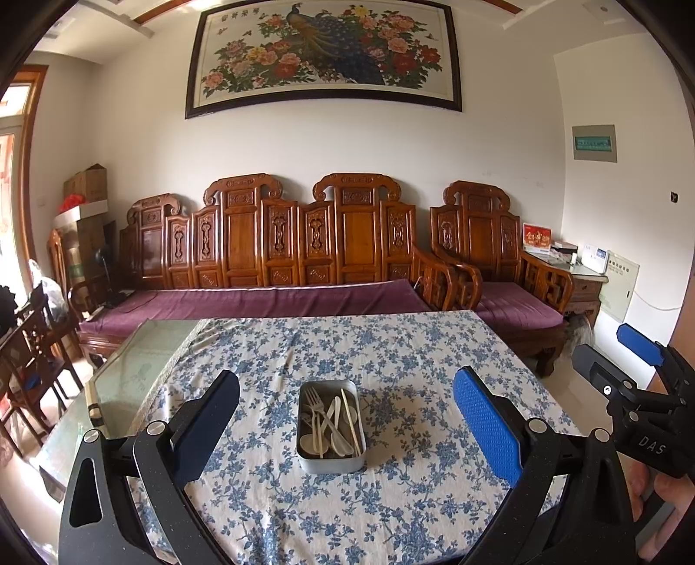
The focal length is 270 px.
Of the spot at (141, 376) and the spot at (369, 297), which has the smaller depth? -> The spot at (141, 376)
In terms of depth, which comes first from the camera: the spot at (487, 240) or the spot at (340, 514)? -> The spot at (340, 514)
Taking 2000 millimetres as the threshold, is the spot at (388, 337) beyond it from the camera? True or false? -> False
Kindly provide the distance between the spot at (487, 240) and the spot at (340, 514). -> Roughly 1717 millimetres
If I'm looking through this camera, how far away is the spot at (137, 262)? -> Roughly 1472 millimetres
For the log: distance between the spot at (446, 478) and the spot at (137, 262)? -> Roughly 2084 millimetres
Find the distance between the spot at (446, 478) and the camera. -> Roughly 378 millimetres
